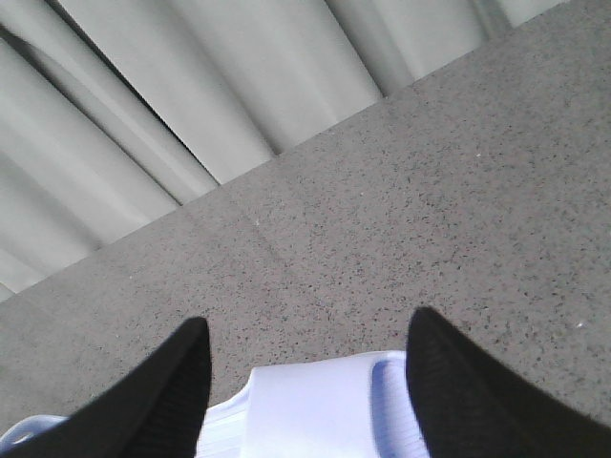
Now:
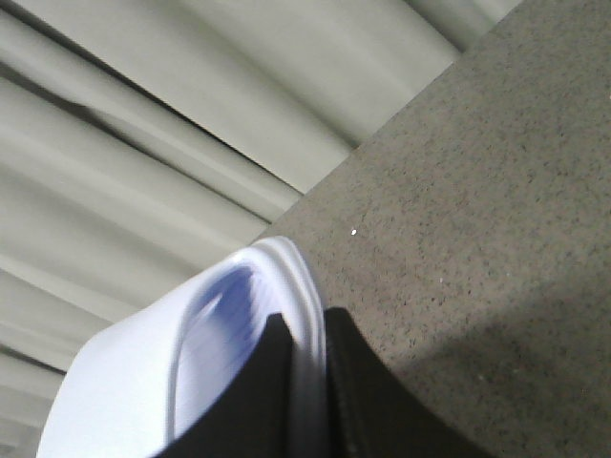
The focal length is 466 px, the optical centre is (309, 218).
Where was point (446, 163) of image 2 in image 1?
[348, 181]
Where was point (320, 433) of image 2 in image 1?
on the gripper
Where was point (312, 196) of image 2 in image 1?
[228, 187]
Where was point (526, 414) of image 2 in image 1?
hidden
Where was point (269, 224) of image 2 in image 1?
[180, 205]
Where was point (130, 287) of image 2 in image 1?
[18, 236]
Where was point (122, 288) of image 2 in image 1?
[9, 235]
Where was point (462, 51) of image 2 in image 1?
[384, 95]
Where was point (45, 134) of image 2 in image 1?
out of view
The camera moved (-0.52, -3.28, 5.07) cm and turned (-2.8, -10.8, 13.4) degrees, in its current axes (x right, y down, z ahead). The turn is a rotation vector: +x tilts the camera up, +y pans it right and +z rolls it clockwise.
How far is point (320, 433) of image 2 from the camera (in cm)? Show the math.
Same point in image 1: it moves with the camera, so can't triangulate
Depth ≈ 9.1 cm
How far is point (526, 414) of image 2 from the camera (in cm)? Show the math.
Same point in image 1: hidden, so can't triangulate
Depth ≈ 26.3 cm
